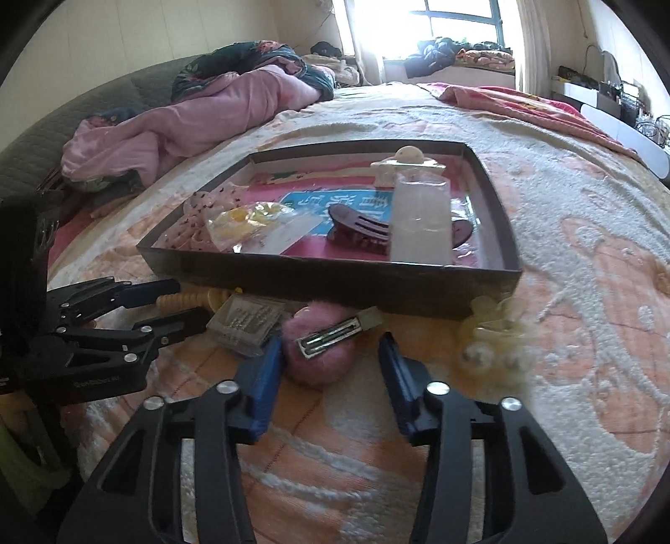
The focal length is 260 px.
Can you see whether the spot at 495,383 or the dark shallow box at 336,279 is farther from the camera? The dark shallow box at 336,279
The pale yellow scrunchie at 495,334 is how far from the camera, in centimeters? 9.7 cm
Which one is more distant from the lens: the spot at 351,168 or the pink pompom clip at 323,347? The spot at 351,168
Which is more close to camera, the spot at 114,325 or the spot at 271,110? The spot at 114,325
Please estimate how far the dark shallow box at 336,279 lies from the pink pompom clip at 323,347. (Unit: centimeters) 4.0 cm
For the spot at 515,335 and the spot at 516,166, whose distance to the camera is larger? The spot at 516,166
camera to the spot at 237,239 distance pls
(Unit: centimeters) 19.7 cm
